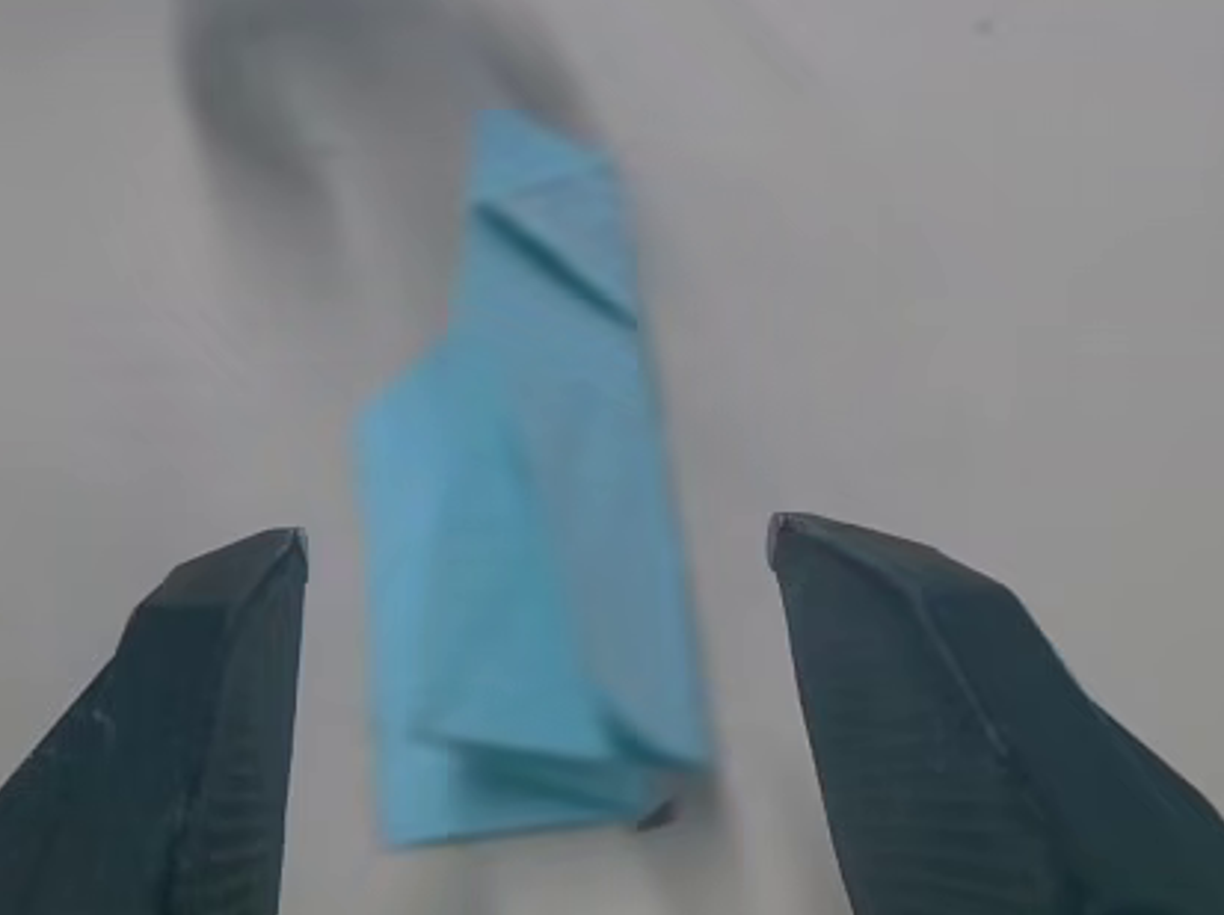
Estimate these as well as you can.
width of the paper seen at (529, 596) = 1.8 in
